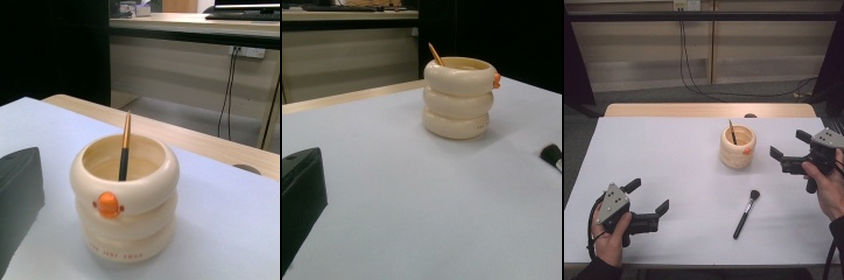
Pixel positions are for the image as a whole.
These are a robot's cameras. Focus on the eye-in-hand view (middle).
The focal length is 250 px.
Query: how wide the holder @ (458, 97) is?
Result: About 9.5 centimeters
Query: Depth to the holder @ (458, 97), please.
Result: About 33.2 centimeters
